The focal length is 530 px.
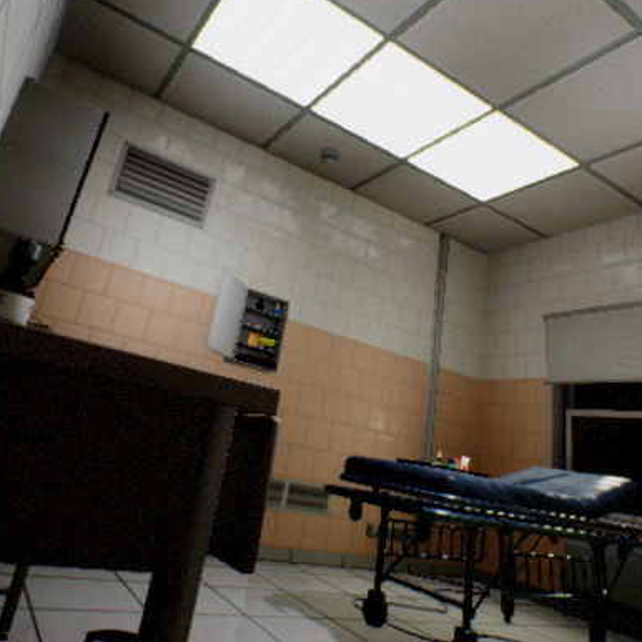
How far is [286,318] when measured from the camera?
4.42 metres

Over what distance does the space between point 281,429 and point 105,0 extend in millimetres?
3406

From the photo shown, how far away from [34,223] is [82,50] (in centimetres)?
202

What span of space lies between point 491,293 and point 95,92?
4.45 meters

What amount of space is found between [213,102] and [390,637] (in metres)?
3.74

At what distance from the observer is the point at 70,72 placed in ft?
12.5

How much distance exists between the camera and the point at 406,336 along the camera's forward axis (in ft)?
17.6

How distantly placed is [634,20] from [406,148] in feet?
5.99

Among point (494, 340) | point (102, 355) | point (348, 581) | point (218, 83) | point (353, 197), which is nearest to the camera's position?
point (102, 355)

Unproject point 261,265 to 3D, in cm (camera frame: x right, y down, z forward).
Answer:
(-52, -50, 455)

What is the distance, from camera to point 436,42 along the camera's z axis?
3154mm

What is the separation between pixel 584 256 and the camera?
514 centimetres

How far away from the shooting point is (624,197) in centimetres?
455

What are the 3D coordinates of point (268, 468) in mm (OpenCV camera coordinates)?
(-91, 245, 944)

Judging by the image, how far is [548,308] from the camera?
17.6 feet

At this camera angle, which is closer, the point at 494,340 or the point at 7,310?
the point at 7,310

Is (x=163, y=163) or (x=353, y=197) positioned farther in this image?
(x=353, y=197)

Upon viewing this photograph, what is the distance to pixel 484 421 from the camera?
568cm

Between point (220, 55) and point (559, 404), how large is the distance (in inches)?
165

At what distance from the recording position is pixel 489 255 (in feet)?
20.2

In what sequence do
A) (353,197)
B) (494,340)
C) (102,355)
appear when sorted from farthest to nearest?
(494,340)
(353,197)
(102,355)

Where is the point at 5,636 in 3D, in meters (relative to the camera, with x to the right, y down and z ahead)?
(-1.10, 1.08, 1.97)
